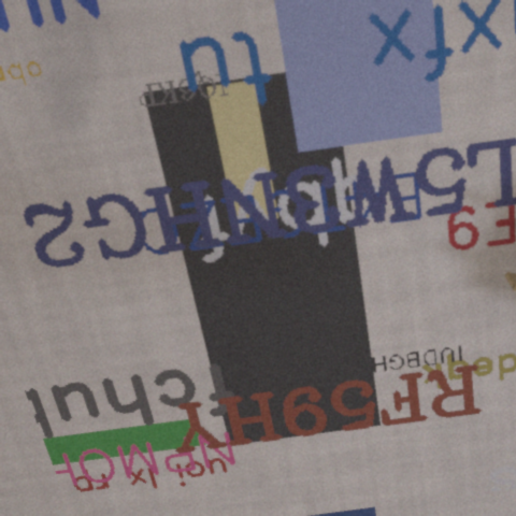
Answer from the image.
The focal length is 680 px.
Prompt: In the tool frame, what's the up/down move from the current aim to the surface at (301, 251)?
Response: 0.9 cm up

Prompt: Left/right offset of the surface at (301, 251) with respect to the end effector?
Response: 0.5 cm to the right

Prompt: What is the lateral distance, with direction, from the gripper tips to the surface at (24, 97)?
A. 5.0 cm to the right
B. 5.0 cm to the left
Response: B

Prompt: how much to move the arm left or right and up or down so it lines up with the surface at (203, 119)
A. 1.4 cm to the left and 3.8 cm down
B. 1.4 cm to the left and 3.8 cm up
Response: B

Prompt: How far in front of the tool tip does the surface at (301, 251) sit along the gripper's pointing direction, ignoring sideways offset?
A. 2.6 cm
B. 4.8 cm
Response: B

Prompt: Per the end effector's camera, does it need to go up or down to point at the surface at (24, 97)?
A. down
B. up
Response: B

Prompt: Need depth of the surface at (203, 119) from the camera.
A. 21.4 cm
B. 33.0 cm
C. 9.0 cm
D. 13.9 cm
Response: D

